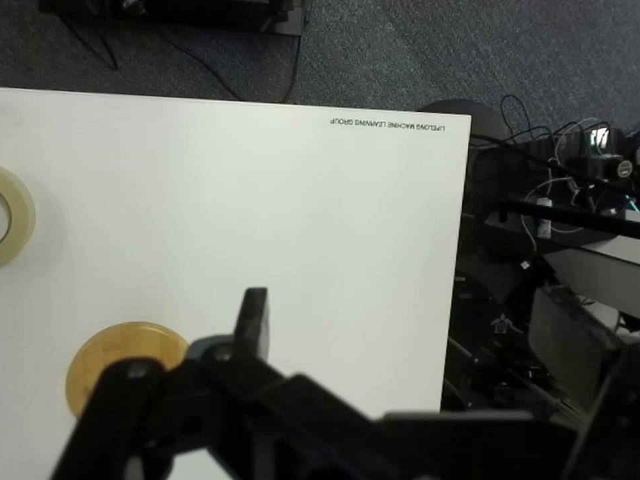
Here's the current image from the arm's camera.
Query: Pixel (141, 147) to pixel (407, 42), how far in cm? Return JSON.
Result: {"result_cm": 102.9}
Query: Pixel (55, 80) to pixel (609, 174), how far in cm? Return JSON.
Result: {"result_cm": 134.6}
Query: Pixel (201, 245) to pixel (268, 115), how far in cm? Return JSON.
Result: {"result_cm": 17.9}
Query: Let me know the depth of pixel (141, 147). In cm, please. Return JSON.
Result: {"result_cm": 55.9}
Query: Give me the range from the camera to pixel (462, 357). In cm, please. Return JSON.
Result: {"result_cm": 127.8}
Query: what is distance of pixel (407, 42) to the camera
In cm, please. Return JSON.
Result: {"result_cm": 137.2}
